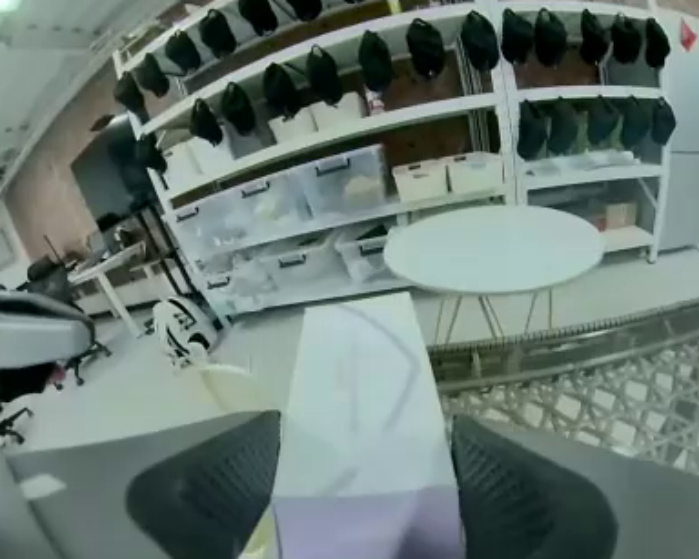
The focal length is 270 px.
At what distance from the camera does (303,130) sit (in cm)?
134.2

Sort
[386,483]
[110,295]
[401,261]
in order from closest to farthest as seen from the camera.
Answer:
[386,483]
[401,261]
[110,295]

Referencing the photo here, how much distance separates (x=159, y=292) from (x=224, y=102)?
2.351 meters

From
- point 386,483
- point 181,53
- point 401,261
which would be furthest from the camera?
point 181,53

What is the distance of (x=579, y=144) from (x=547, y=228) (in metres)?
0.998

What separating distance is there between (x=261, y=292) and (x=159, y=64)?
5.234 feet

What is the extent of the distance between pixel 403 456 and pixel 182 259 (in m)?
2.678

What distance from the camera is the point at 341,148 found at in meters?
1.783

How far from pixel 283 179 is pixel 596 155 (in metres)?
1.705

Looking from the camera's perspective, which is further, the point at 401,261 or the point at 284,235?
the point at 284,235

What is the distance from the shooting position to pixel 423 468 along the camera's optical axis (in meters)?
0.084

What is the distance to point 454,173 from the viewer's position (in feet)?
3.809

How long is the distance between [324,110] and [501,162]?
887mm

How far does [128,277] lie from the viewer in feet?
9.163

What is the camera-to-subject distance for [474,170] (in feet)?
3.665

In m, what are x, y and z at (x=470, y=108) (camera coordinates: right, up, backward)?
(0.532, 0.771, -1.050)

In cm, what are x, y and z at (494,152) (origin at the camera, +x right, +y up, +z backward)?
(93.8, 84.2, -157.3)

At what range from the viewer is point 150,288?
2798 millimetres

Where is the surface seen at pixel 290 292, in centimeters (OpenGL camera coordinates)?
(-37.7, -8.1, -173.6)

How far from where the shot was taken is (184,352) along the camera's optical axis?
1600mm

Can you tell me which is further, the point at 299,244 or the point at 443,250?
the point at 299,244

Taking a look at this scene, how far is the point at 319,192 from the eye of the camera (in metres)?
1.326

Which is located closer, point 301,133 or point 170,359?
point 301,133
